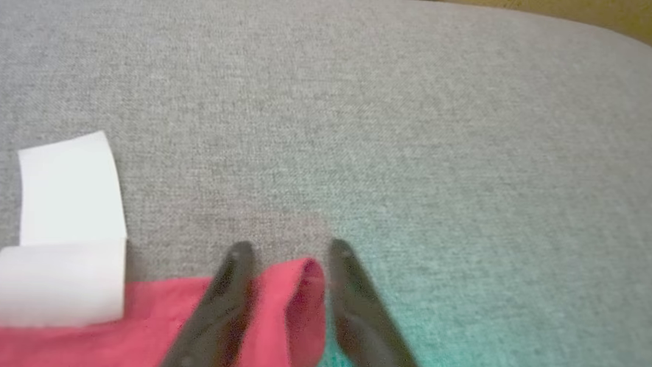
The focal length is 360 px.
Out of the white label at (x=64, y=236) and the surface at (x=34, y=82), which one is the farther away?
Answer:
the surface at (x=34, y=82)
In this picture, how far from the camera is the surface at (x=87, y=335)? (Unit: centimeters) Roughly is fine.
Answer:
6 cm
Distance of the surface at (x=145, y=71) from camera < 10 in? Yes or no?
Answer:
yes
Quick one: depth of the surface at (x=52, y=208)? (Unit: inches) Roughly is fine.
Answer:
3 in
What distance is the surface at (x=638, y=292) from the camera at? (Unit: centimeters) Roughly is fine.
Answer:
11 cm
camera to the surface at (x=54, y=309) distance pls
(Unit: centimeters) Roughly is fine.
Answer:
6 cm
